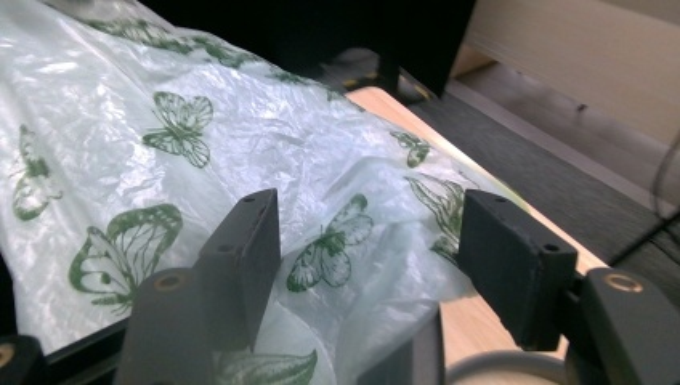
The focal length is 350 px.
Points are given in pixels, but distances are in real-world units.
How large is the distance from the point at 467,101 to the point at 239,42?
3.757 ft

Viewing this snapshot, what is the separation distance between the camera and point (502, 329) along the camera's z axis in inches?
13.71

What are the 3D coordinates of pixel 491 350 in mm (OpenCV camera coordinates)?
(148, 153, 334)

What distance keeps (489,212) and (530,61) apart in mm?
1694

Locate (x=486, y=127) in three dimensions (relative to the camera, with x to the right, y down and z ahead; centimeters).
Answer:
(70.5, -30.7, 164.9)

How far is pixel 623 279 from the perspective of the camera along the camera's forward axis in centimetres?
6.6

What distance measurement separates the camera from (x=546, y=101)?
1808mm

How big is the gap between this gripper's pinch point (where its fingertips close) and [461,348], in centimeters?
28.7

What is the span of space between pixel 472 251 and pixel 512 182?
1466mm

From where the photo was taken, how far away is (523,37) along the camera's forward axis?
4.784ft

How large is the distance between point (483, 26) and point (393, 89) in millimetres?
491

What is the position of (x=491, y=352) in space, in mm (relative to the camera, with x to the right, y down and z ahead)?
(141, 148, 319)

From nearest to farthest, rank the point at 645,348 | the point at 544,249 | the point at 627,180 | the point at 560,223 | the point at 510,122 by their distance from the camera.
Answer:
the point at 645,348 → the point at 544,249 → the point at 560,223 → the point at 627,180 → the point at 510,122

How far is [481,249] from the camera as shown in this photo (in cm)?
9.2

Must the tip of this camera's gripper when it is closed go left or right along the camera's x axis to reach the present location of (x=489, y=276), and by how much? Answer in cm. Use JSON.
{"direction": "right", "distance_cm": 2.9}

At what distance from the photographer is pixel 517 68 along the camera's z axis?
5.056 feet

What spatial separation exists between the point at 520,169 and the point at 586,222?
12.34 inches

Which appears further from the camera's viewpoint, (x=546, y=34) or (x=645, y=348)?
(x=546, y=34)

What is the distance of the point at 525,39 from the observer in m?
1.458

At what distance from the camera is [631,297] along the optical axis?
0.061 m

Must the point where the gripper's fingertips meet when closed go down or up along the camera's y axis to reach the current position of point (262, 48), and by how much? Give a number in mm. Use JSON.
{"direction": "up", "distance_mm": 625}

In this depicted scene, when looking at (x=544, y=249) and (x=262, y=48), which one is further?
(x=262, y=48)

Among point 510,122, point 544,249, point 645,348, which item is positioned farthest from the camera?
point 510,122

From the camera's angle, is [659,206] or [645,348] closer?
[645,348]

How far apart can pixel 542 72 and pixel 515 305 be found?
1686 mm

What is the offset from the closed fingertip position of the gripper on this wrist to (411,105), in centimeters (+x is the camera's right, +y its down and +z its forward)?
(36.1, -45.0, 165.3)

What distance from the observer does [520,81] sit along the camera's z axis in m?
1.945
